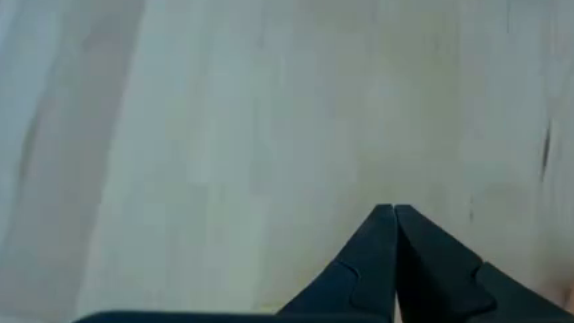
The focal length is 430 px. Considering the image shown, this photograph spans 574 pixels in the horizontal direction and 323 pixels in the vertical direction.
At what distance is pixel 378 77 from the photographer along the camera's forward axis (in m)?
0.237

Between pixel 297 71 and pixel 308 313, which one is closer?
pixel 308 313

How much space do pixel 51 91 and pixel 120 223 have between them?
92mm

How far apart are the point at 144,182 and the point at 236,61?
0.279ft

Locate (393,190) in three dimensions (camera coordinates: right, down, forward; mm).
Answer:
(57, 16, 225)

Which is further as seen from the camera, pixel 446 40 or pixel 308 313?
pixel 446 40

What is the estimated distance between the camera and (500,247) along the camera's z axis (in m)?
0.211

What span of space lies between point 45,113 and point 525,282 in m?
0.281

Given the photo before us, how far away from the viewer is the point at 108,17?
0.891 ft

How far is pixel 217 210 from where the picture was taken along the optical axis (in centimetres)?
24.0

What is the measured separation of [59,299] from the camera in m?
0.246

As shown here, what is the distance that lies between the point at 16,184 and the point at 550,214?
0.962 ft

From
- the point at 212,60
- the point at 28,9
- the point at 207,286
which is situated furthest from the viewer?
the point at 28,9

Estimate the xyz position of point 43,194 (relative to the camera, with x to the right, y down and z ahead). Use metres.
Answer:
(-0.135, 0.018, 0.258)

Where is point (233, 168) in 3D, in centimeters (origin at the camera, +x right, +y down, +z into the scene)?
(-2.8, 0.3, 24.2)

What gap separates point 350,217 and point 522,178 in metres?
0.093

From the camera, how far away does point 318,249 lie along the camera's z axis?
227 millimetres

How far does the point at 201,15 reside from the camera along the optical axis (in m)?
0.262

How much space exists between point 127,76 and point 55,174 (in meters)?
0.068

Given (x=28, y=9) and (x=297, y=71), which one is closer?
(x=297, y=71)

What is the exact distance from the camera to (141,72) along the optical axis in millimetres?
261

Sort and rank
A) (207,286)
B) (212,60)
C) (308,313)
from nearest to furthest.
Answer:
(308,313)
(207,286)
(212,60)

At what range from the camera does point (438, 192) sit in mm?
221
